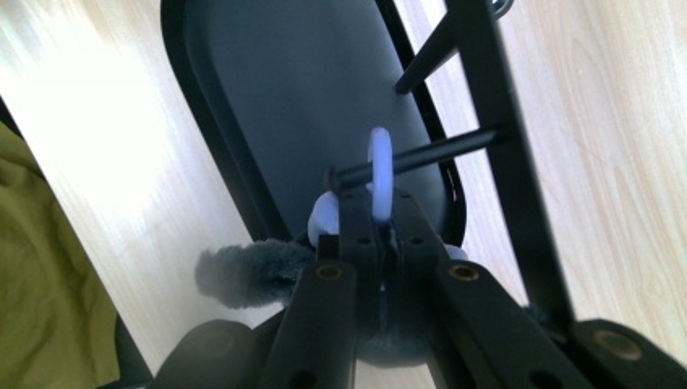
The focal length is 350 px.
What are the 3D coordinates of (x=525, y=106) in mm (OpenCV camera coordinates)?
(136, -66, 262)

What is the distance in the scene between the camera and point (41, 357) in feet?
1.229

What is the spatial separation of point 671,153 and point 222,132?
33.9 centimetres

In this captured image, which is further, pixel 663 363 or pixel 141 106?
pixel 141 106

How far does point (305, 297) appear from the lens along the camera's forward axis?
0.210 feet

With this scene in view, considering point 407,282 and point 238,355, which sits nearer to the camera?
point 238,355

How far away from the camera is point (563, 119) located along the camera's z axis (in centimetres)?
26.1

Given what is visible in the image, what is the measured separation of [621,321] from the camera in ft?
0.941

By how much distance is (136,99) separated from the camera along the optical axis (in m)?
0.273

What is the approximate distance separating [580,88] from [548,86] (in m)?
0.023

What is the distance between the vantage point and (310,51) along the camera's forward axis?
25.8 centimetres

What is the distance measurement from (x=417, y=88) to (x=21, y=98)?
31.1 cm

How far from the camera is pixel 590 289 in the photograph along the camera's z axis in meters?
0.283

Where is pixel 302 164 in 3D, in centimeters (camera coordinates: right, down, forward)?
(-3.2, -2.3, 27.4)

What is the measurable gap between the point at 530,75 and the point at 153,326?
37.3 centimetres

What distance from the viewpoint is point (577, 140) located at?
26.3 cm

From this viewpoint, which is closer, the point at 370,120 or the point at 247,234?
the point at 370,120
